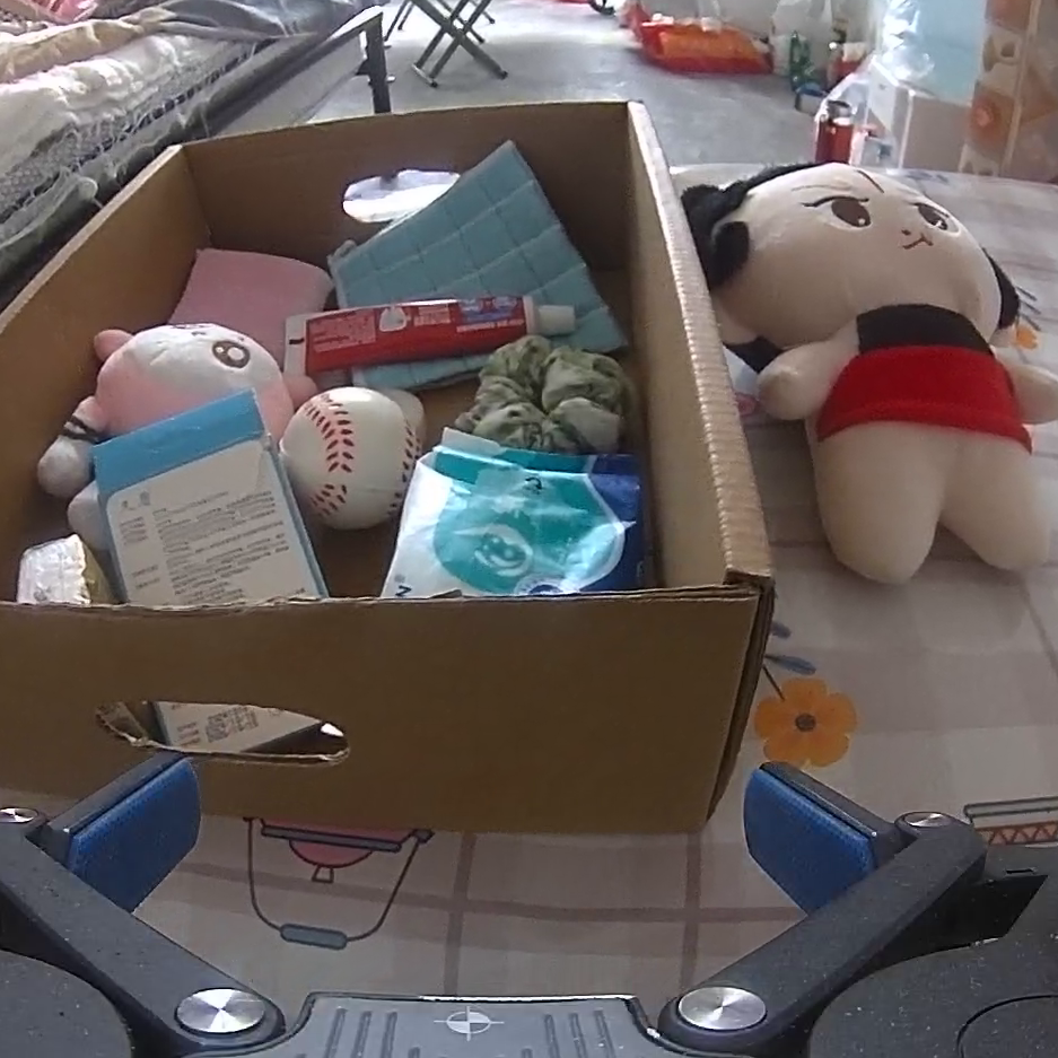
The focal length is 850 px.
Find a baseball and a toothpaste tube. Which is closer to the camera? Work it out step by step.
Baseball: at (355, 439), depth ~ 31.1 cm
Toothpaste tube: at (431, 332), depth ~ 40.7 cm
Compare the depths: 31.1 < 40.7
Answer: baseball
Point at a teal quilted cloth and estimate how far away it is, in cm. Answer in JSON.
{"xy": [471, 253], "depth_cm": 45.1}
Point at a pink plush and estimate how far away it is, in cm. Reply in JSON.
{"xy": [200, 366], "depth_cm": 32.5}
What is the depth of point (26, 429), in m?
0.316
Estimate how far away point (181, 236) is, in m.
0.444
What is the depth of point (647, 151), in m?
0.349
